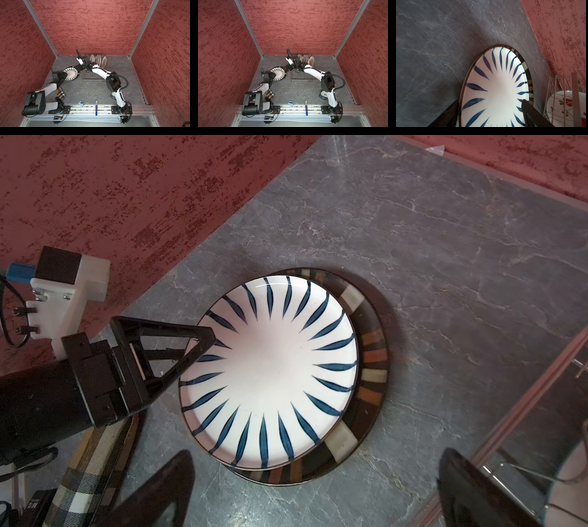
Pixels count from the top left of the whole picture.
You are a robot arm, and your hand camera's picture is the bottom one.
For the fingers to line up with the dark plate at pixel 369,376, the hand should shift 2.3 inches to the right.
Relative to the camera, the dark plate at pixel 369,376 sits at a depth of 9.9 inches.
